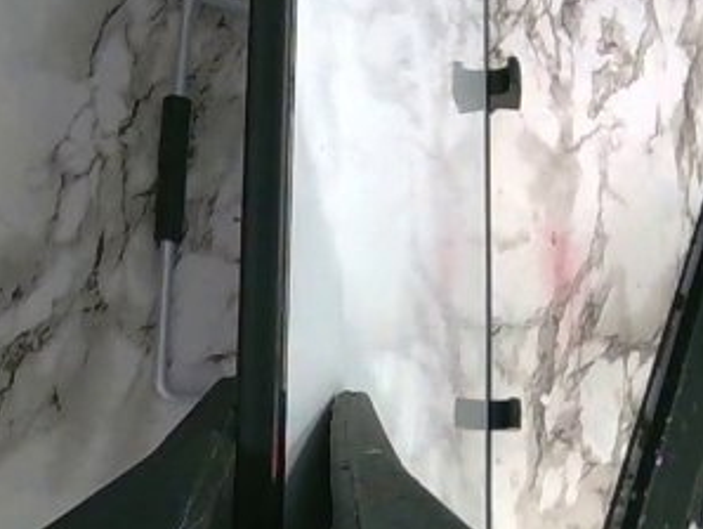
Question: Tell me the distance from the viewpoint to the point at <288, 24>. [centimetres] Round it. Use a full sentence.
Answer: Measured from the camera, the point at <288, 24> is 12 centimetres away.

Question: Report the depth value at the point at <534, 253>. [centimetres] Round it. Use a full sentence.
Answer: Looking through the camera, the point at <534, 253> is about 47 centimetres away.

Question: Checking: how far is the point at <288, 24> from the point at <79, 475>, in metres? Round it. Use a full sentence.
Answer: Going straight from the point at <288, 24> to the point at <79, 475> covers 0.22 metres.

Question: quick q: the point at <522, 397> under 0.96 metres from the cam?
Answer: Yes.

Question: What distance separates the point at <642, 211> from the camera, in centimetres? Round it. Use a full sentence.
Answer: The point at <642, 211> lies at roughly 54 centimetres from the camera.

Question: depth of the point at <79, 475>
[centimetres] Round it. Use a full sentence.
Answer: In this image, the depth of the point at <79, 475> is roughly 30 centimetres.

